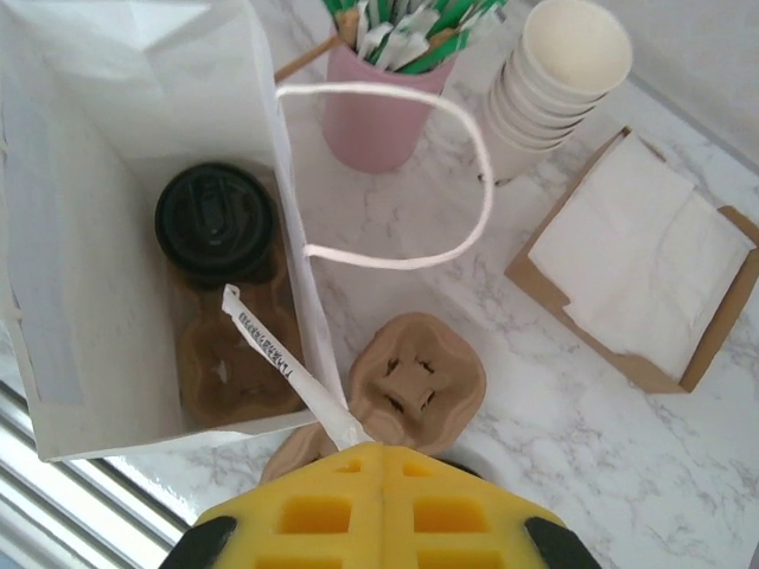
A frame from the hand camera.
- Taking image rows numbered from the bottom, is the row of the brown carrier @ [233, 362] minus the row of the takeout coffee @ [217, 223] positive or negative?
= negative
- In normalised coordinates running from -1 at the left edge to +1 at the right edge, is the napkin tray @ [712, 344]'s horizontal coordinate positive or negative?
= positive
